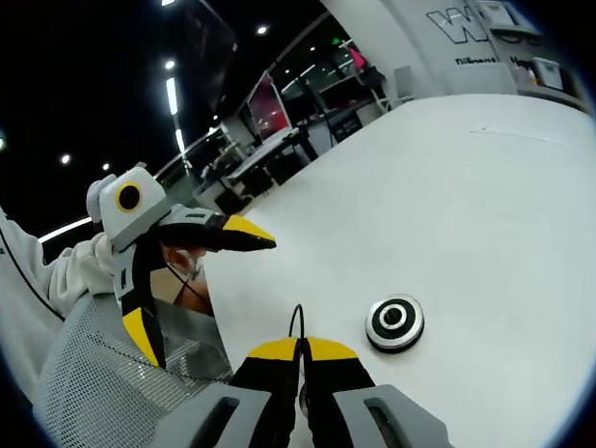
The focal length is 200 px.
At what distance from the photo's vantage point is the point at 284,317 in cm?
19.4

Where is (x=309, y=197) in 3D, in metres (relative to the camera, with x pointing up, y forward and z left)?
(0.054, 0.413, -0.022)

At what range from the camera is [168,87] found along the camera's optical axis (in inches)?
72.49

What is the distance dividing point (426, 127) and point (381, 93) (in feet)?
6.954

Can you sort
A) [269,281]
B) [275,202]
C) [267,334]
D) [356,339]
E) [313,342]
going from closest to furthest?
1. [313,342]
2. [356,339]
3. [267,334]
4. [269,281]
5. [275,202]

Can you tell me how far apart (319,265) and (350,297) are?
66mm

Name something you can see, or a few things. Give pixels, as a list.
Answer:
- ring (298, 320)

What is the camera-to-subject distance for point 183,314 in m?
0.230

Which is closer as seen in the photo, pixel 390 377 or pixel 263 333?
pixel 390 377

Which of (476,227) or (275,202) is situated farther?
(275,202)

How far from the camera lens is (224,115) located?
149.71 inches

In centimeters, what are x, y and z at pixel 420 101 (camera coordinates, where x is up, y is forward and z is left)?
(61.0, 73.5, -59.2)

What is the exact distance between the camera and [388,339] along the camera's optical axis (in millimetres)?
108

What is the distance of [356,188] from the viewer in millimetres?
339

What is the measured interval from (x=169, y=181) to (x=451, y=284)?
484.5cm

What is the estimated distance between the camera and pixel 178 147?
12.236 feet

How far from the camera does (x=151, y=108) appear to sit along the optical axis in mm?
2273
